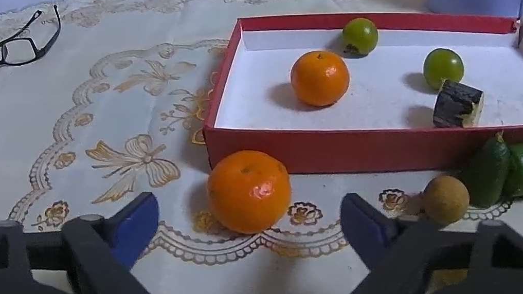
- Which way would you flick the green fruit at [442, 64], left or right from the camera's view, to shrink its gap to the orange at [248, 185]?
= left
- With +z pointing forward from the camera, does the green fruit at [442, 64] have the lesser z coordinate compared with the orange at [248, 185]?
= no
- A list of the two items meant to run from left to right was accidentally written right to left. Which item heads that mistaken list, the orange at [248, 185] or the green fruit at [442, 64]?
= the green fruit
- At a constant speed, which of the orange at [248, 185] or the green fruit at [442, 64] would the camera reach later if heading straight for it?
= the green fruit
